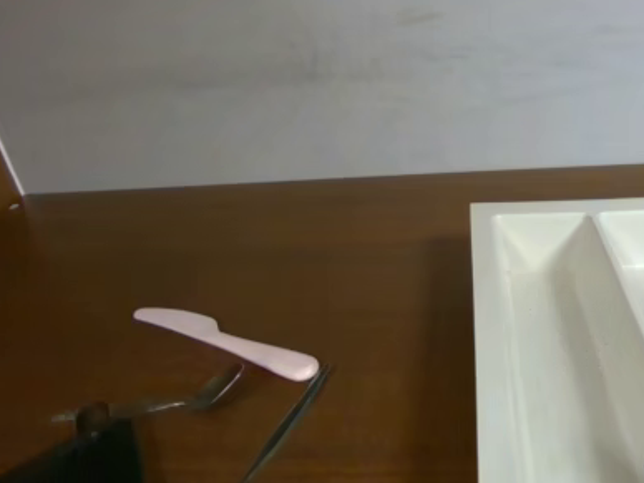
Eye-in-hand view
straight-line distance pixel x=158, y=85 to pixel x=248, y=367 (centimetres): 38.2
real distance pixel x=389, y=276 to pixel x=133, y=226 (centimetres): 30.7
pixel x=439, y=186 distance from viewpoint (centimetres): 57.4
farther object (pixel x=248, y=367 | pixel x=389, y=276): pixel x=389, y=276
